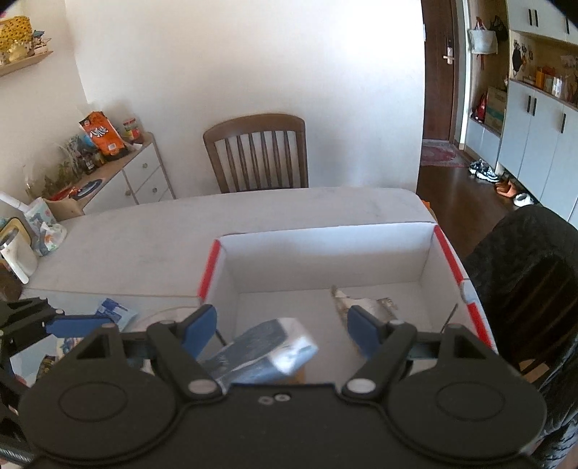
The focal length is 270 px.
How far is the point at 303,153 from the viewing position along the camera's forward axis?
1.107m

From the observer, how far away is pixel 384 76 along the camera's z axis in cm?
91.2

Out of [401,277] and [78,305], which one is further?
[78,305]

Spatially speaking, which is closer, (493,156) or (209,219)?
(209,219)

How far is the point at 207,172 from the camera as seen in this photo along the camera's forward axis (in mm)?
1290

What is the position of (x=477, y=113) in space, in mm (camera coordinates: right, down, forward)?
(1933, -1336, 1921)

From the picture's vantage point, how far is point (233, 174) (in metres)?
1.237

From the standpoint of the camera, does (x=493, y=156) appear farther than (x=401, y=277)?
Yes

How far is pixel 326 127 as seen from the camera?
43.54 inches

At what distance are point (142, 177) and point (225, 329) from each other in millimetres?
1043

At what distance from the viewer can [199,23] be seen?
30.83 inches

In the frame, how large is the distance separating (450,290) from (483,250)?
46.7 cm

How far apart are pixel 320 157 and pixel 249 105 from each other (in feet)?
1.342

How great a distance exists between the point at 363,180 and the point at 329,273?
1.038 m

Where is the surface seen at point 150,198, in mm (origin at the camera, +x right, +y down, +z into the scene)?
(-633, -227, 1145)

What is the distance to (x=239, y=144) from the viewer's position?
1.155 m

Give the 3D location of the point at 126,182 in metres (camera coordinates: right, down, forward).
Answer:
(-0.656, -0.269, 0.962)

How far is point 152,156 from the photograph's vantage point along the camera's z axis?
1.148 m

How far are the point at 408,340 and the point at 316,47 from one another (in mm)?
1148

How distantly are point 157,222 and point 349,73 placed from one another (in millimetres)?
939

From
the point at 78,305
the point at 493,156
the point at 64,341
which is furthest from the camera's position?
the point at 493,156

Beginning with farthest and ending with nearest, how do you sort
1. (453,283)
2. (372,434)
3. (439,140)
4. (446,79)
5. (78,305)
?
(439,140), (446,79), (78,305), (453,283), (372,434)

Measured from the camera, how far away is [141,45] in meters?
0.824
